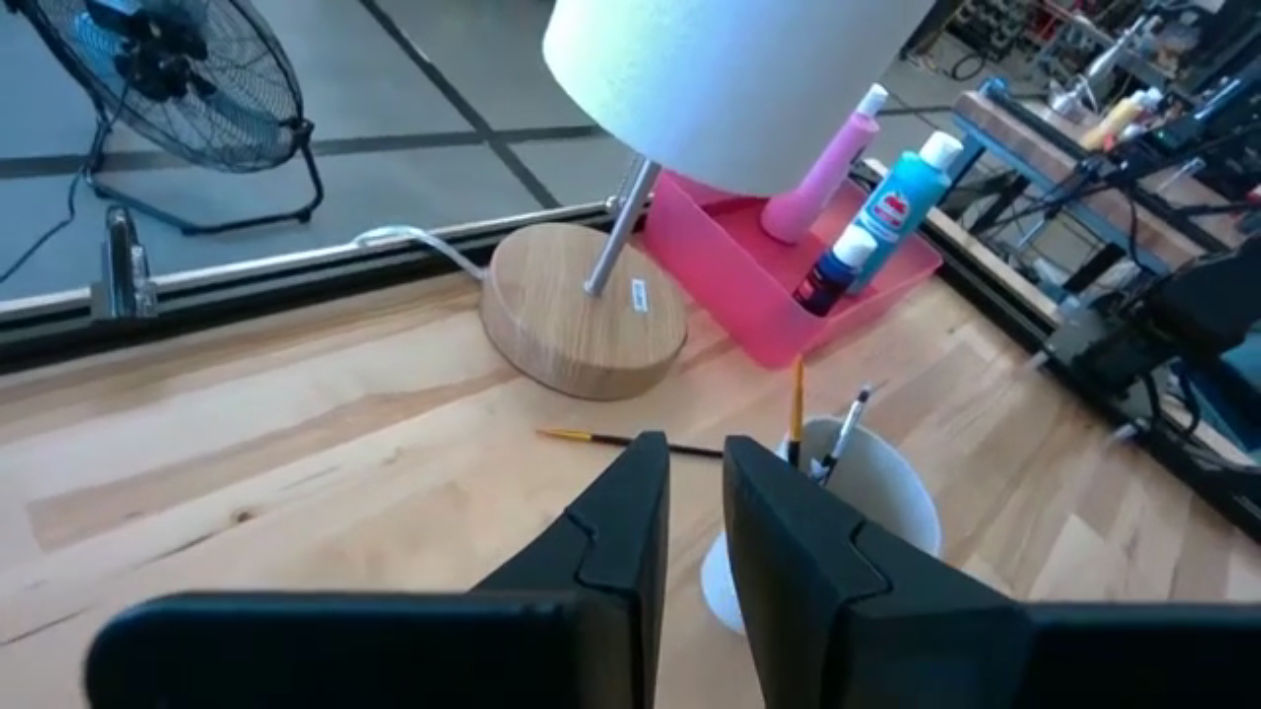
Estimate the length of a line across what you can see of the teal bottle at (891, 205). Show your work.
Real size ≈ 5.3 cm
Opposite edges: (874, 193), (920, 227)
Size in pixels = sqrt((920 - 874)^2 + (227 - 193)^2) = 57 px
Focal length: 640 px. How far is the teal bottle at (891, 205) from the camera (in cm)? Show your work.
Depth = focal length * real size / size in pixels = 640 * 5.3 / 57 = 59.5 cm
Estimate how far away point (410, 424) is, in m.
0.347
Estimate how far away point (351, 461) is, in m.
0.320
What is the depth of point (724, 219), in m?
0.643
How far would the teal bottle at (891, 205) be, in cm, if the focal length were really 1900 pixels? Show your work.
Depth = focal length * real size / size in pixels = 1900 * 5.3 / 57 = 176.7 cm
